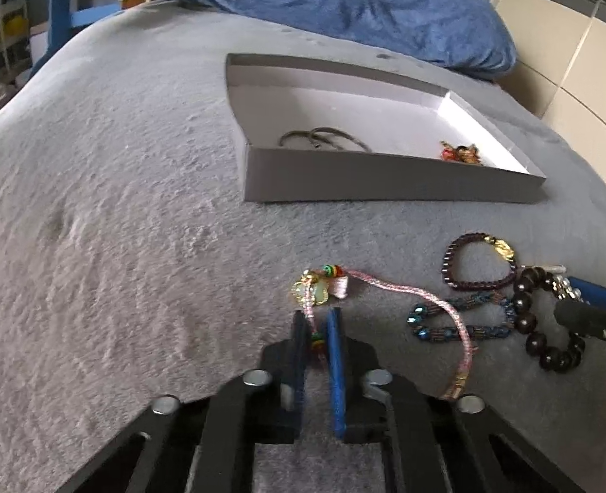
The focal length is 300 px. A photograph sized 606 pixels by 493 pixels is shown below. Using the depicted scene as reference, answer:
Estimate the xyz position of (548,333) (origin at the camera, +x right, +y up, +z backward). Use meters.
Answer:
(0.159, -0.057, -0.140)

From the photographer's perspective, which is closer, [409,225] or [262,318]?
[262,318]

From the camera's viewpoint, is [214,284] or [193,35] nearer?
[214,284]

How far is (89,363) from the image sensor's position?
8.8 centimetres

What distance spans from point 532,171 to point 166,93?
373 millimetres

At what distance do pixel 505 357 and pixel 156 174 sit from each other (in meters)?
0.22

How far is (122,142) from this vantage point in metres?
0.18

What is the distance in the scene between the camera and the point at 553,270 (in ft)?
0.59

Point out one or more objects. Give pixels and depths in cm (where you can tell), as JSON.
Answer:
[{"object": "red ornament", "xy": [460, 153], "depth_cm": 25.1}, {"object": "pink cord bracelet", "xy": [450, 309]}, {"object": "grey box", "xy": [392, 181], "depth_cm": 17.2}]

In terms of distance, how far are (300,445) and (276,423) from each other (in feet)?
0.11

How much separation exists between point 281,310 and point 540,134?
2.646ft

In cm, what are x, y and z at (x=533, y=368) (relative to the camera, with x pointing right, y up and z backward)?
(12.9, -6.9, -12.1)

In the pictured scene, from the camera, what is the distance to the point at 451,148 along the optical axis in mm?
267

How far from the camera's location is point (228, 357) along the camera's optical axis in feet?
0.34

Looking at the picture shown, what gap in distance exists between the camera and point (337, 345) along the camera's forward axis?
0.309 feet

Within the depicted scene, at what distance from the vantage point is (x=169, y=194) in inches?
6.05

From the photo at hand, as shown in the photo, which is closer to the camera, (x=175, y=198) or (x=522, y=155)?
(x=175, y=198)

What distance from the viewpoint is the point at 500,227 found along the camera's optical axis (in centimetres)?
20.3
